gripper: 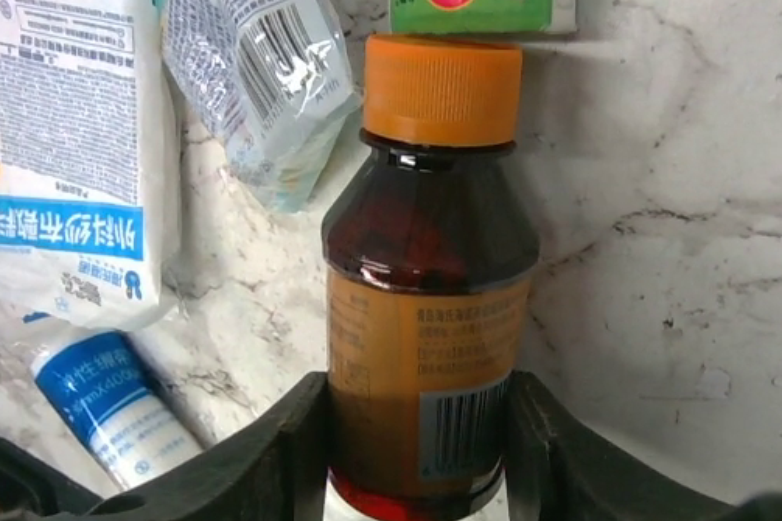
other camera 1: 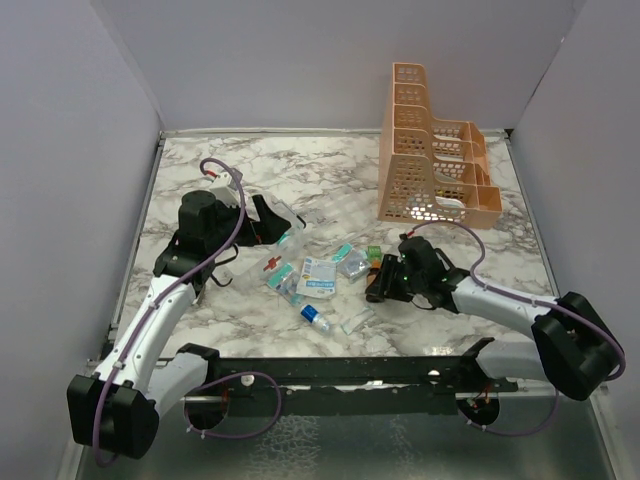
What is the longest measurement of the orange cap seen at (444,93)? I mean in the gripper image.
1.0 in
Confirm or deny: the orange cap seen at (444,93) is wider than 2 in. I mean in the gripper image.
No
